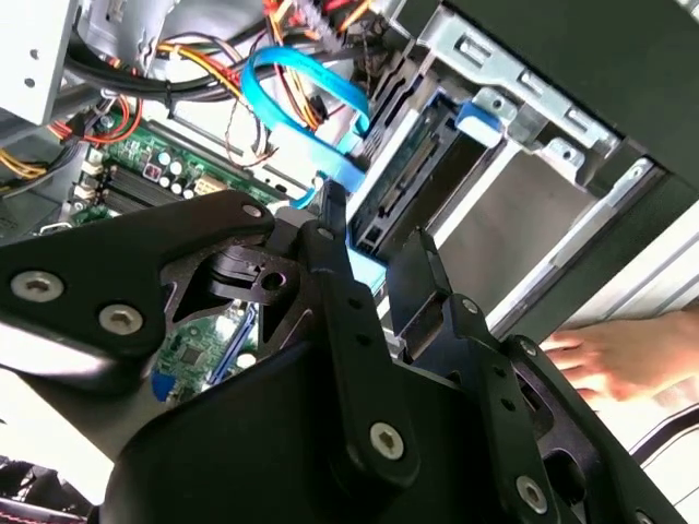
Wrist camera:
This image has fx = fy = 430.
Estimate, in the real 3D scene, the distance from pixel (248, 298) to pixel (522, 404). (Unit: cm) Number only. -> 7.0
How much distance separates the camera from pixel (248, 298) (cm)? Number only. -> 11.4
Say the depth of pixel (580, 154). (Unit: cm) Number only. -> 16.4
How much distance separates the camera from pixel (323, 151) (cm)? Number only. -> 14.8
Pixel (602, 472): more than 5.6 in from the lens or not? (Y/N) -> N
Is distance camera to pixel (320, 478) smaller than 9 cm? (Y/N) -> Y
